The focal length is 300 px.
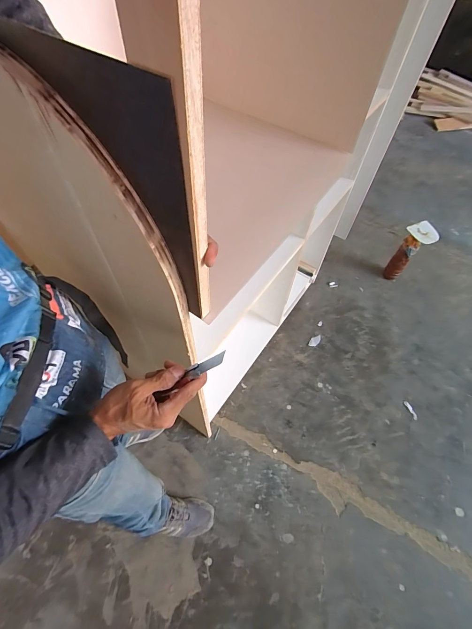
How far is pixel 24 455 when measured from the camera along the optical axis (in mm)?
331

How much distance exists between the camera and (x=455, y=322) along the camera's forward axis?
4.699 ft

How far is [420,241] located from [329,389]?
772 millimetres

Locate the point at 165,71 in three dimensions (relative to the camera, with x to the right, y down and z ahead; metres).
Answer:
(-0.045, -0.154, 0.190)

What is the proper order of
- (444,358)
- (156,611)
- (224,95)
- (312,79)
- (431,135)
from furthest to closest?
(431,135)
(444,358)
(156,611)
(224,95)
(312,79)

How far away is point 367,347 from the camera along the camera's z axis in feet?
4.52

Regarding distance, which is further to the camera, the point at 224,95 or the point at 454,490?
the point at 454,490

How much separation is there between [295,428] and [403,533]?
0.48 meters

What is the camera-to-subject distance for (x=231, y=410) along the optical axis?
122.7 cm

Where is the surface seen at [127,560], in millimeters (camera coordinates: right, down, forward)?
(-347, 790, 962)

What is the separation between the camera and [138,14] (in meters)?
0.18

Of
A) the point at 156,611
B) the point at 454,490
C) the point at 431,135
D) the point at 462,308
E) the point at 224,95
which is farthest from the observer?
the point at 431,135

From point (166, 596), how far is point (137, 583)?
98 millimetres

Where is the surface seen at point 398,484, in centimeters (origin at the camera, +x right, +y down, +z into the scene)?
(59.6, 62.4, 109.9)

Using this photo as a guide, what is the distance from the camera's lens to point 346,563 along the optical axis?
0.98 metres

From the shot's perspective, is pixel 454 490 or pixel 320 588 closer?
pixel 320 588

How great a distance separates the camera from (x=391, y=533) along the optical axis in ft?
3.38

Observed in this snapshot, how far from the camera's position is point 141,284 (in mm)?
436

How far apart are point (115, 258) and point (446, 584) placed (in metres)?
1.37

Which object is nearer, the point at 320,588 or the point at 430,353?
the point at 320,588

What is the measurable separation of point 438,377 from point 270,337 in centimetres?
75.2

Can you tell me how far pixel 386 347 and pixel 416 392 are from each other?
0.22m

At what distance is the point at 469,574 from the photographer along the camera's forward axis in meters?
0.96
